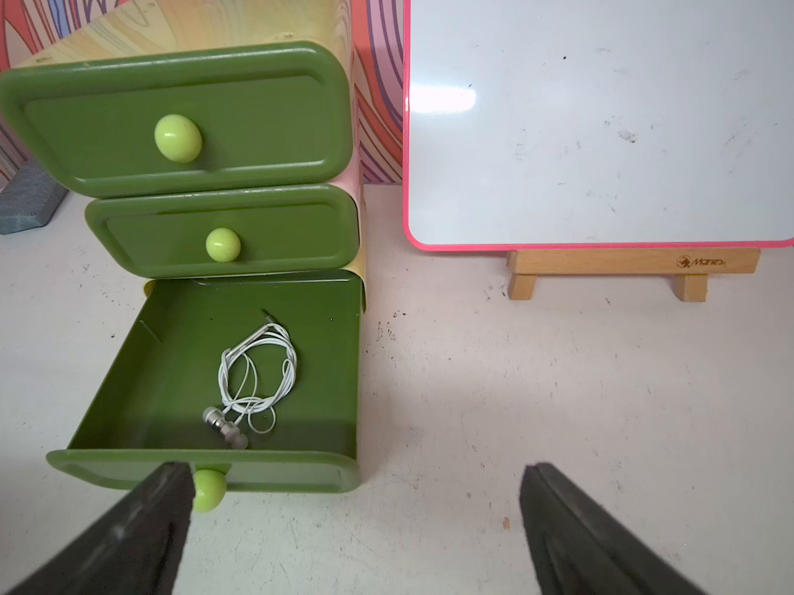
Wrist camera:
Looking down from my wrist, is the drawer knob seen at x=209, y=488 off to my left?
Yep.
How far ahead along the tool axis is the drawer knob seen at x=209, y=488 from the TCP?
0.080 metres.
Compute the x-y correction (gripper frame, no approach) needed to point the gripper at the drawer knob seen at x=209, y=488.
0.099 metres to the left, then 0.118 metres down.
